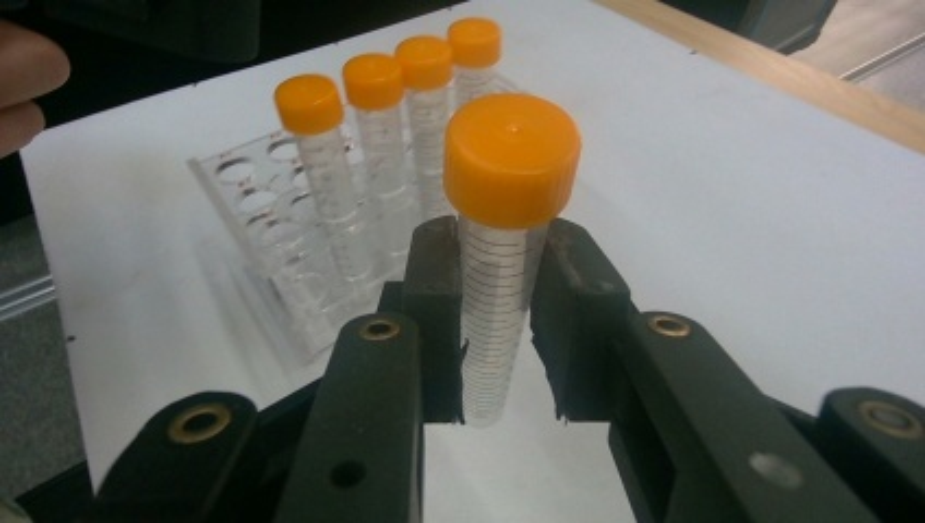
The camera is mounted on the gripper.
With y measured upward from the image's bottom edge, is the y of the orange-capped tube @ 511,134 greater than the y of the orange screw cap @ 422,53?
Answer:
no
If depth is the z coordinate along the optical axis, pointing away from the lens, is the depth of the orange-capped tube lower than that of the orange screw cap @ 422,53?
Answer:
yes
Flicking between left and right images of a stereo camera here, which would appear to jump less: the orange-capped tube or the orange screw cap @ 422,53?
Answer:
the orange screw cap
